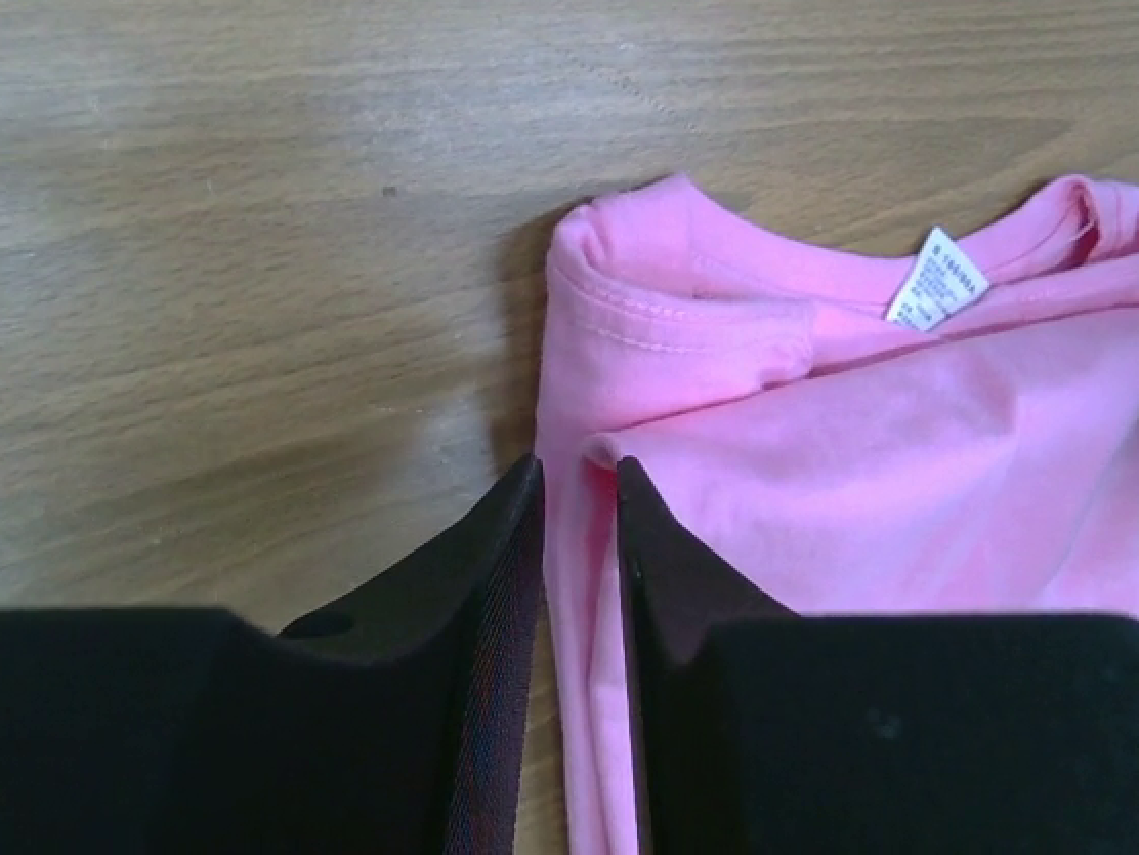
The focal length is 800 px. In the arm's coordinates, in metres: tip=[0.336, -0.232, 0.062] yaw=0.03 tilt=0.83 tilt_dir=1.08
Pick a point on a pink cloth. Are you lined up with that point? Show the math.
Pink cloth: pixel (875, 466)
Spot straight below the gripper: (490, 422)
Error right in the image ≈ 0.077 m
Error up in the image ≈ -0.010 m
Image right, in the arm's axes = (cos(yaw), sin(yaw)) = (cos(0.03), sin(0.03)) = (1.000, 0.030)
Image up, in the arm's axes = (-sin(yaw), cos(yaw)) = (-0.030, 1.000)
Move = error right × image right + error up × image up = 0.077 × (1.000, 0.030) + (-0.010) × (-0.030, 1.000) = (0.077, -0.008) m
New position = tip + move = (0.336, -0.232) + (0.077, -0.008) = (0.413, -0.240) m
Length of the move = √(0.077² + (-0.008)²) = 0.077 m
Lined up (within 0.02 m)? 0.077 ≥ 0.02, so no
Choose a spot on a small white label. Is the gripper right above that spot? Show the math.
Small white label: pixel (943, 281)
Spot straight below the gripper: (490, 422)
Error right in the image ≈ 0.142 m
Error up in the image ≈ 0.028 m
Image right, in the arm's axes = (cos(yaw), sin(yaw)) = (cos(0.03), sin(0.03)) = (1.000, 0.030)
Image up, in the arm's axes = (-sin(yaw), cos(yaw)) = (-0.030, 1.000)
Move = error right × image right + error up × image up = 0.142 × (1.000, 0.030) + 0.028 × (-0.030, 1.000) = (0.141, 0.032) m
New position = tip + move = (0.336, -0.232) + (0.141, 0.032) = (0.477, -0.200) m
Length of the move = √(0.141² + 0.032²) = 0.145 m
Lined up (within 0.02 m)? 0.145 ≥ 0.02, so no
